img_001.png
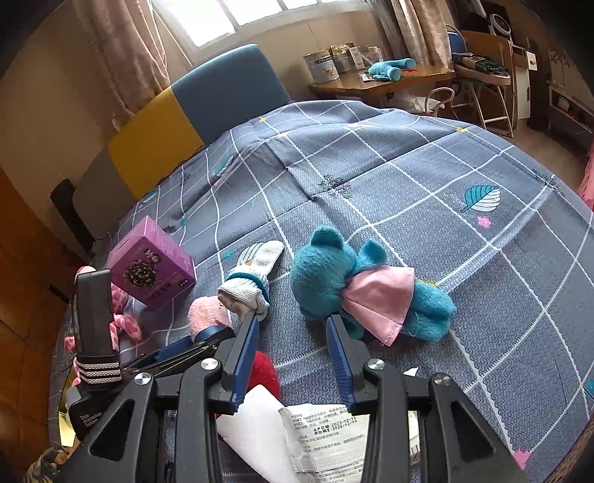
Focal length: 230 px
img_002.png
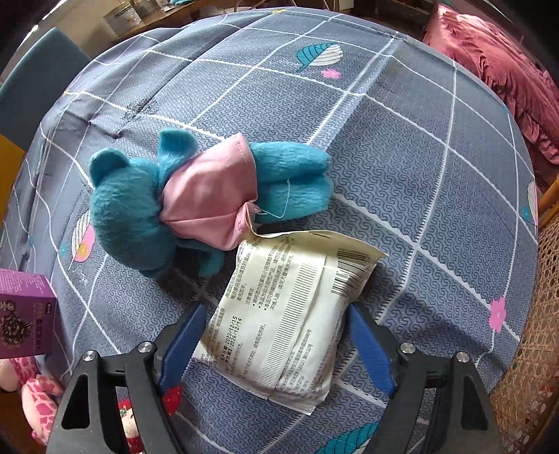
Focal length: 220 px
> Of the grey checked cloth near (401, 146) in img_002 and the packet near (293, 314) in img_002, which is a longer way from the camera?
The grey checked cloth
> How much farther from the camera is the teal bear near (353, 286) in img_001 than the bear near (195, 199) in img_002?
0.080 meters
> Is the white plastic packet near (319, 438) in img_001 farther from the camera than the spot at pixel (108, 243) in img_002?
Yes
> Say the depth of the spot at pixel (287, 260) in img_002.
0.104 meters
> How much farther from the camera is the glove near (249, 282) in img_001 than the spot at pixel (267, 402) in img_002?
0.114 meters
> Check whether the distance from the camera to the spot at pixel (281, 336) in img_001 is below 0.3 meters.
Yes
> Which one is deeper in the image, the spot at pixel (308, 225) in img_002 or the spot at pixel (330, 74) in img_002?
The spot at pixel (330, 74) in img_002
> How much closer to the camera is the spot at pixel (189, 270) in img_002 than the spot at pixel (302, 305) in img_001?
0.071 meters
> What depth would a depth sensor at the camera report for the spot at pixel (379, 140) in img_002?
0.138 meters
